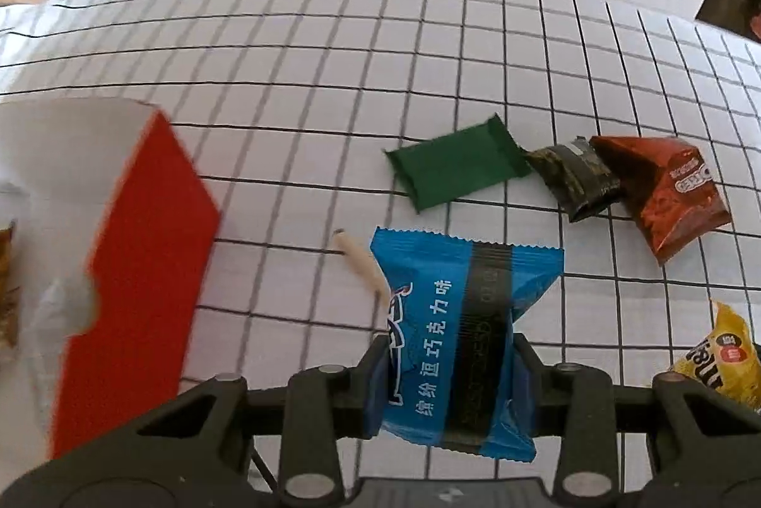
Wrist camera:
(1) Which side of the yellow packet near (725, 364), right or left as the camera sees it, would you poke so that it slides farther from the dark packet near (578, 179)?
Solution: Left
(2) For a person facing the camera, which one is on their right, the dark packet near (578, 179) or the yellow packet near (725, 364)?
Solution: The dark packet
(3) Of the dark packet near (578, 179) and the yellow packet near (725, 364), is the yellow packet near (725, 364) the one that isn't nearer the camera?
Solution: No
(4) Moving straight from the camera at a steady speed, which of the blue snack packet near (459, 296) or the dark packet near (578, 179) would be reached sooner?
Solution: The blue snack packet
